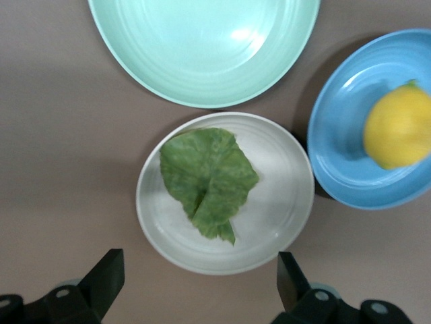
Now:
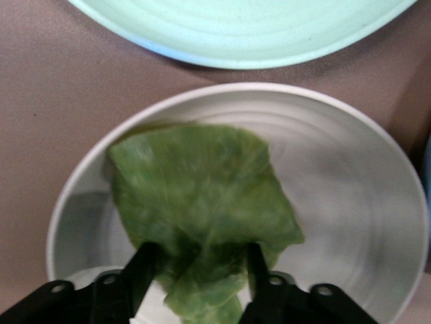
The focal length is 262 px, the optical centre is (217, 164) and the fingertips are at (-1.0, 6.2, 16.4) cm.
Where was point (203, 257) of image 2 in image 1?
[209, 192]
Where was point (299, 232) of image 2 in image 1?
[255, 174]
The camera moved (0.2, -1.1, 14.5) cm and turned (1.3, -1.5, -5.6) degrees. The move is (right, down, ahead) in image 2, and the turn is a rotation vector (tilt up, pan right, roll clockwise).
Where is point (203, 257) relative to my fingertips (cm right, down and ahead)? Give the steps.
In image 1: (209, 192)
Lens distortion: small
With the camera's turn undone = (209, 192) rotated by (-1.3, 1.5, 5.6) degrees = (213, 197)
Shift in y = 197 − 257 = -60 px
Pixels from centre = 197 − 164 = 33 px
Depth = (focal length × move down − pixels from centre × move ahead) ÷ shift = (262 × (-1.1) − 33 × 14.5) ÷ (-60) = (-288.2 − 478.5) ÷ (-60) = -766.7 ÷ (-60) = 12.8 cm
Right of the camera = (x − centre x) × depth ÷ focal length = (203 − 217) × 12.8 ÷ 262 = -0.7 cm
Down from the camera = (y − centre y) × depth ÷ focal length = (257 − 164) × 12.8 ÷ 262 = 4.5 cm
From the fingertips = (right, down, depth) − fingertips = (-0.7, 4.5, 12.8) − (-1.0, 6.2, 16.4) = (0.3, -1.7, -3.6) cm
Between the fingers? no
